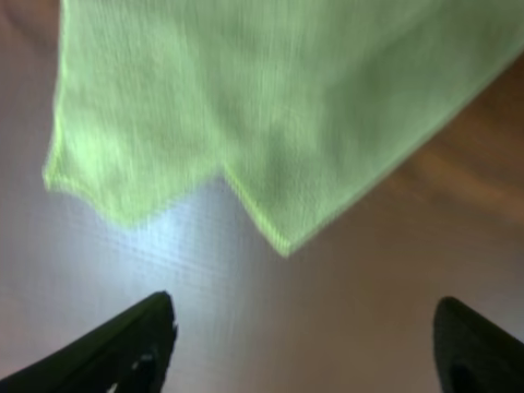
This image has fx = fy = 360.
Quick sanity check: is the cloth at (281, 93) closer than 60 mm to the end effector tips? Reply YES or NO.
NO
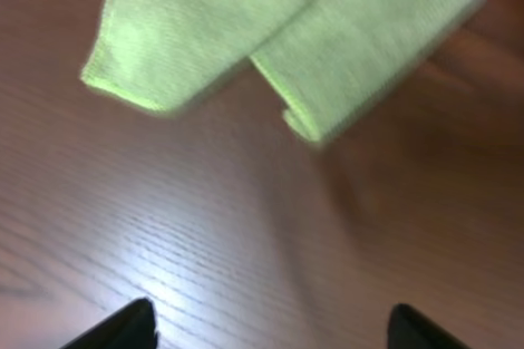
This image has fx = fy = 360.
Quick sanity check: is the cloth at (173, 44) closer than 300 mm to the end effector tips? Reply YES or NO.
YES
